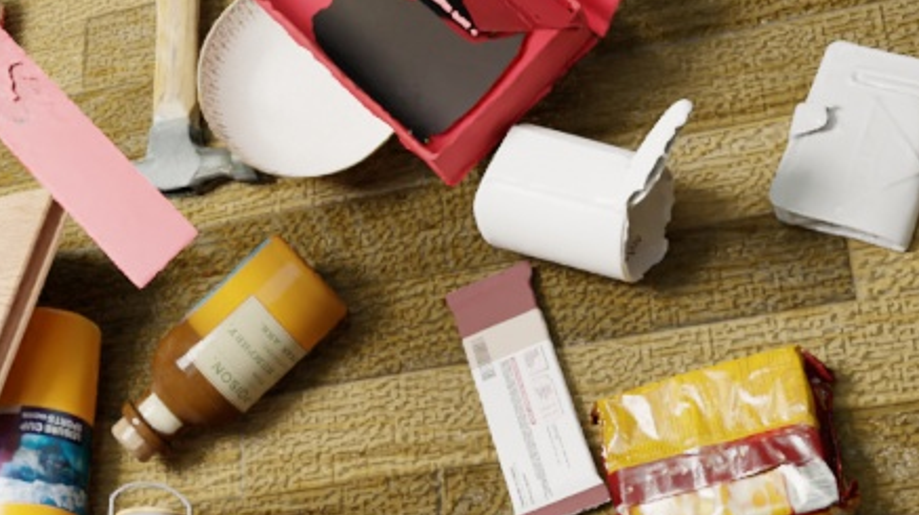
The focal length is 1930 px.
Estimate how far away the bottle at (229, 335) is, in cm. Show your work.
Endpoints: (127, 452), (315, 270)
Real size ~ 15.9 cm
Size in pixels = sqrt((315 - 127)**2 + (452 - 270)**2) = 262 px
Distance = focal length * real size / size in pixels = 1930 * 15.9 / 262 = 117.1 cm
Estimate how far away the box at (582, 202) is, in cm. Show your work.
Endpoints: (474, 197), (674, 197)
Real size ~ 11.4 cm
Size in pixels = 674 - 474 = 200 px
Distance = focal length * real size / size in pixels = 1930 * 11.4 / 200 = 110.0 cm
